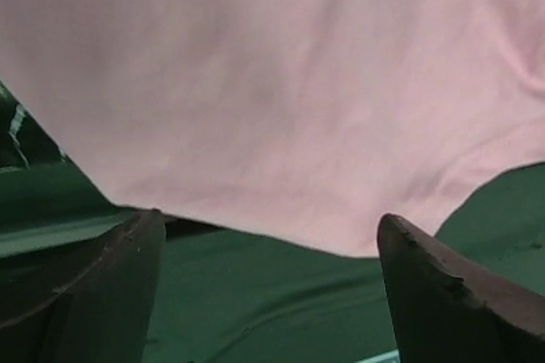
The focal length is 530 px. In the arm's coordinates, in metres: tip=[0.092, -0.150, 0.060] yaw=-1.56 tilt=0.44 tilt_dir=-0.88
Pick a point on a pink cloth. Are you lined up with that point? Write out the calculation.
Pink cloth: at (294, 34)
Where the gripper would land: (223, 138)
Error right in the picture ≈ 0.025 m
Error up in the picture ≈ 0.035 m
Picture right, in the arm's axes = (cos(yaw), sin(yaw)) = (cos(-1.56), sin(-1.56)) = (0.011, -1.000)
Picture up, in the arm's axes = (-sin(yaw), cos(yaw)) = (1.000, 0.011)
Move = error right × picture right + error up × picture up = 0.025 × (0.011, -1.000) + 0.035 × (1.000, 0.011) = (0.035, -0.025) m
Goal = tip + move = (0.092, -0.150) + (0.035, -0.025) = (0.127, -0.175) m
Length of the move = √(0.035² + (-0.025)²) = 0.043 m
Lined up (within 0.02 m)? 0.043 ≥ 0.02, so no
